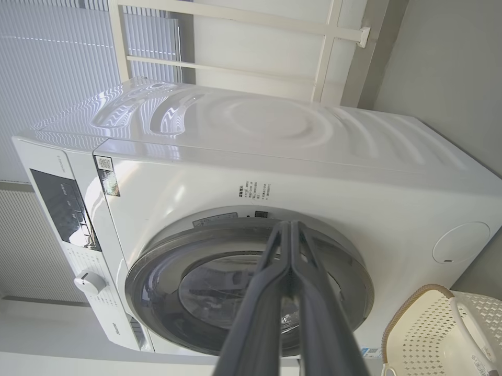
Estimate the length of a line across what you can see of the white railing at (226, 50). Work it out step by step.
Real size ≈ 76.0 cm
Endpoints: (115, 50), (331, 50)
Apparent size = 331 - 115 = 216 px
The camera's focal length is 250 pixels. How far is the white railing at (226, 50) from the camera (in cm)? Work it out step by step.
Depth = focal length · real size / apparent size = 250 · 76.0 / 216 = 88.0 cm
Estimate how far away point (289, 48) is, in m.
0.942
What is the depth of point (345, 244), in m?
0.373
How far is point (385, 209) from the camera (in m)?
0.382
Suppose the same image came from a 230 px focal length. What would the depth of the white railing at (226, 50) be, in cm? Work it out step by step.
Depth = focal length · real size / apparent size = 230 · 76.0 / 216 = 80.9 cm
